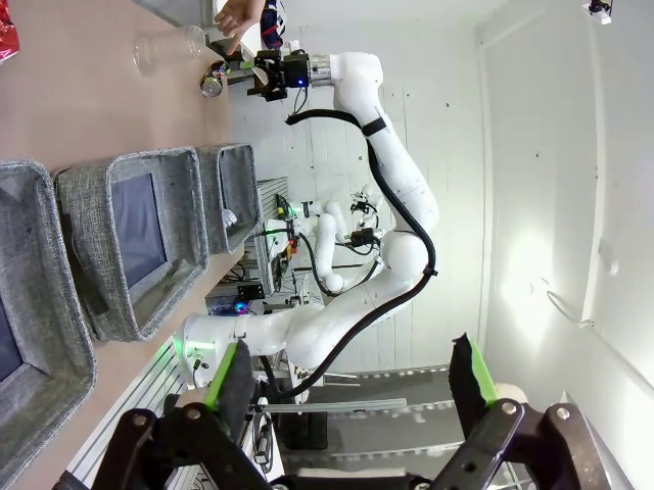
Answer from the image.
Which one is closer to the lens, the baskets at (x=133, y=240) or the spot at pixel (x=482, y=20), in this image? baskets at (x=133, y=240)
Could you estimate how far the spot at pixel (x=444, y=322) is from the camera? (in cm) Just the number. 392.8
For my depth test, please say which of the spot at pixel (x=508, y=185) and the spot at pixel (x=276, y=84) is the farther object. spot at pixel (x=508, y=185)
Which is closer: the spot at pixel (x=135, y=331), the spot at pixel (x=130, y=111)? spot at pixel (x=135, y=331)
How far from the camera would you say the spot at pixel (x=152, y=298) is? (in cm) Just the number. 51.7
